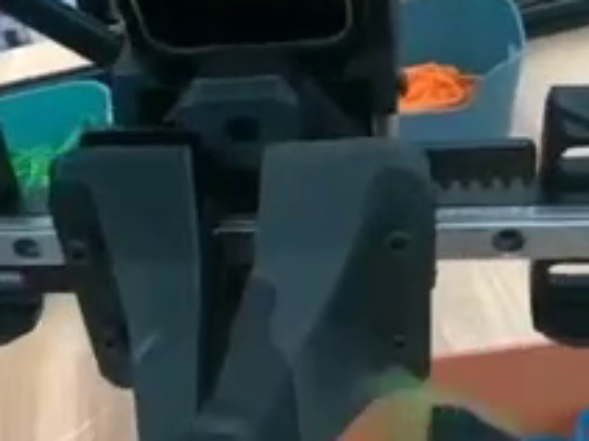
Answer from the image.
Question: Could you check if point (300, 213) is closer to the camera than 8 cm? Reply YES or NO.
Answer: NO

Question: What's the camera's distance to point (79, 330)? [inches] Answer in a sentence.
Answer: Point (79, 330) appears at a camera distance of 17.5 in.

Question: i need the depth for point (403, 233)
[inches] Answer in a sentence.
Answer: Looking through the camera, point (403, 233) is about 6.5 in away.

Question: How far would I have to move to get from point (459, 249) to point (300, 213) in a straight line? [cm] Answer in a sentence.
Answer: The 3D distance between point (459, 249) and point (300, 213) comes to 4.0 cm.

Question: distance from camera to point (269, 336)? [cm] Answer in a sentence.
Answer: Point (269, 336) sits 14.6 cm from the camera.

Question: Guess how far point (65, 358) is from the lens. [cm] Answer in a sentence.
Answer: Measured from the camera, point (65, 358) is 42.9 cm away.

